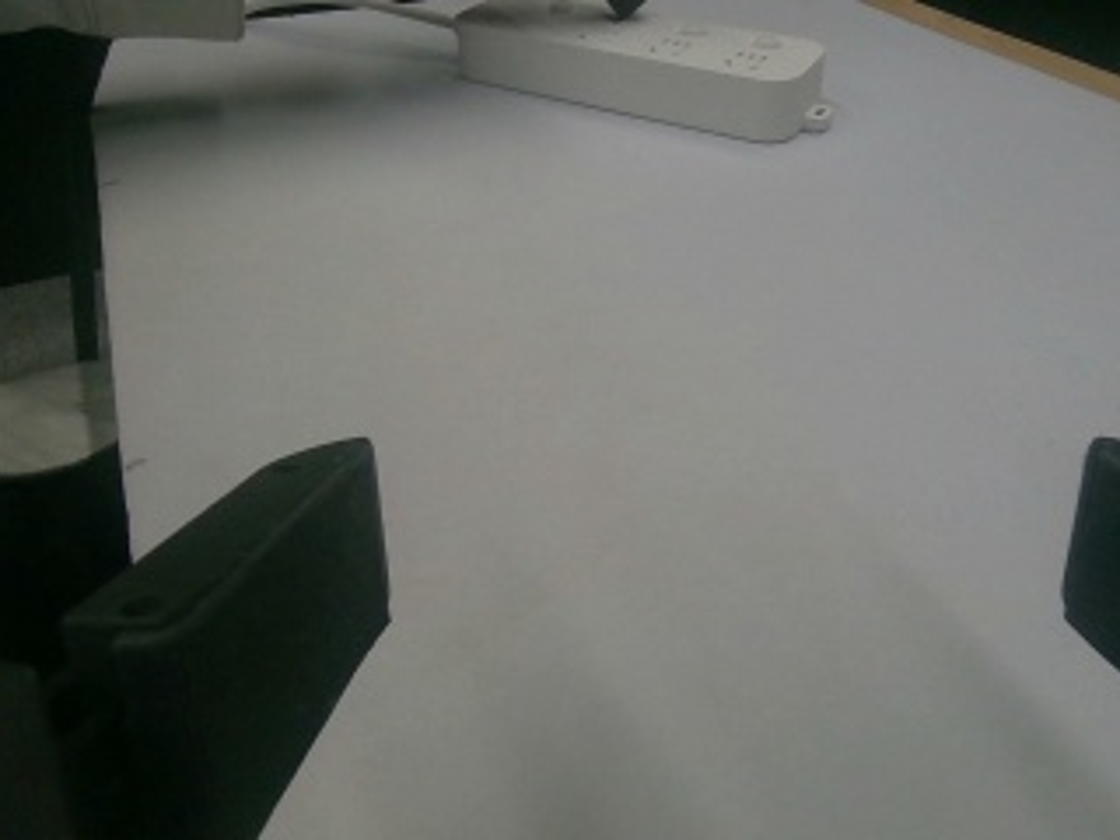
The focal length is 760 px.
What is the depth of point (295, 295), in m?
0.273
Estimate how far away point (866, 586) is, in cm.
19.0
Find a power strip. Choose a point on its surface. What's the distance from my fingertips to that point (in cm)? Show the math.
Where the fingertips would meet: at (703, 463), depth ≈ 11.2 cm
Power strip: at (708, 78), depth ≈ 36.8 cm
Ahead = object depth - fingertip depth = 36.8 - 11.2 = 25.6 cm
Right of the fingertips ≈ 2.3 cm
Down from the fingertips ≈ -17.2 cm
Distance = √(ahead² + right² + down²) = √(25.6² + 2.3² + (-17.2)²) = 30.9 cm
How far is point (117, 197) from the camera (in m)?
0.319
